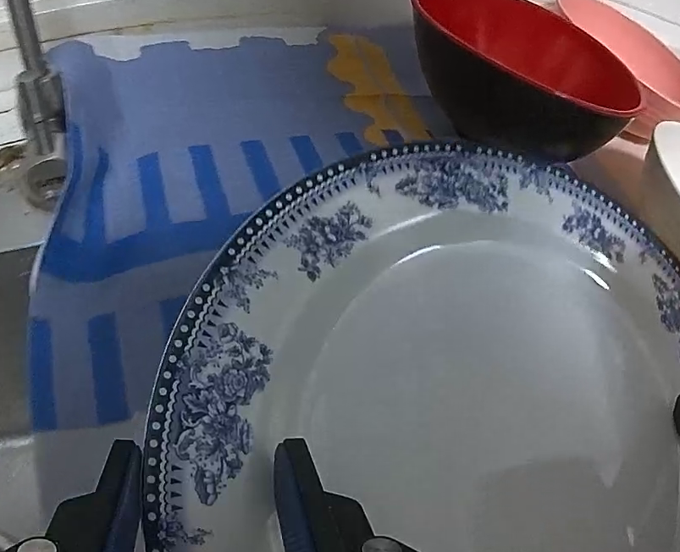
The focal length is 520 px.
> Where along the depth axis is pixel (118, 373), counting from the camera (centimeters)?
I'd estimate 15cm.
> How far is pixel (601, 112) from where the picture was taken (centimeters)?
It's roughly 18cm from the lens.
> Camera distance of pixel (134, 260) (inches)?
Around 7in.
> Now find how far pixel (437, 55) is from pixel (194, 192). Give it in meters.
Just about 0.11m.
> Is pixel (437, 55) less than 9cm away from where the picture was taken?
No.
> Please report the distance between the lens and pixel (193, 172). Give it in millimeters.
201mm from the camera.
